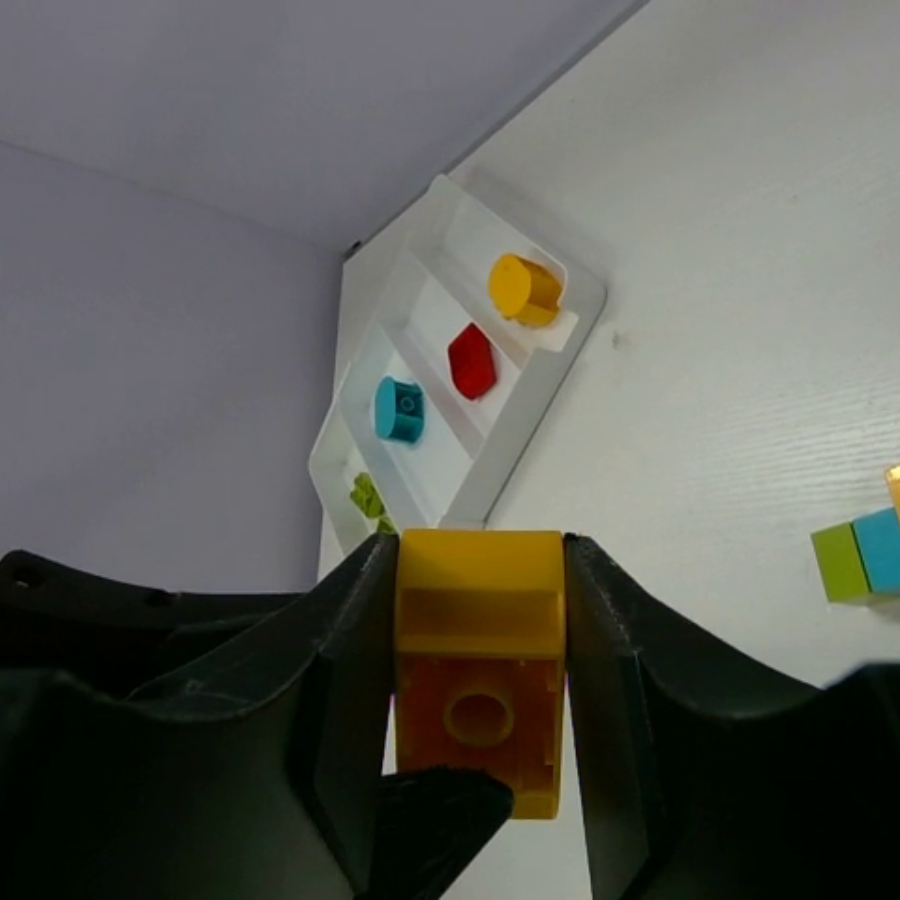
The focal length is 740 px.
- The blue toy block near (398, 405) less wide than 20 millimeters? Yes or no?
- no
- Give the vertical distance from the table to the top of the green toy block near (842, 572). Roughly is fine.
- 31 millimeters
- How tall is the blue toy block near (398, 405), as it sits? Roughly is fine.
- 38 millimeters
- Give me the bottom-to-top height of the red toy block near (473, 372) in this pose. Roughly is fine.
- 27 millimeters
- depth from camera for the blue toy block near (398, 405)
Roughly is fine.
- 682 millimeters
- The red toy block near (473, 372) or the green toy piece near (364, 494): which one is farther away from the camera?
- the green toy piece
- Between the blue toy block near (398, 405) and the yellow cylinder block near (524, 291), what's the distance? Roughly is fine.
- 192 millimeters
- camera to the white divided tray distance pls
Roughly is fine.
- 623 millimeters
